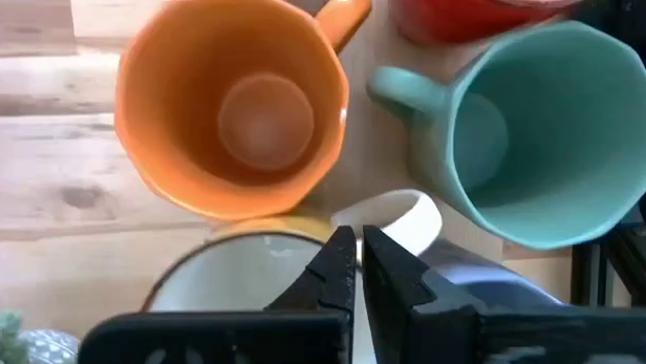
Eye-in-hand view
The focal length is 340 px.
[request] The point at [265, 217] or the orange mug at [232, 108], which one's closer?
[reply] point at [265, 217]
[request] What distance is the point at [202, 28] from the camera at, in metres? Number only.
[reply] 0.139
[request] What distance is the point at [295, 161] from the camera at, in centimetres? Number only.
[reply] 21.8
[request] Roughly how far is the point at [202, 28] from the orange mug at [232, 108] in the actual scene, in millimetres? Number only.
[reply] 78
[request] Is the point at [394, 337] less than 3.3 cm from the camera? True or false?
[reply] false
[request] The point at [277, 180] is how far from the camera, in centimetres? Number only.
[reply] 19.3
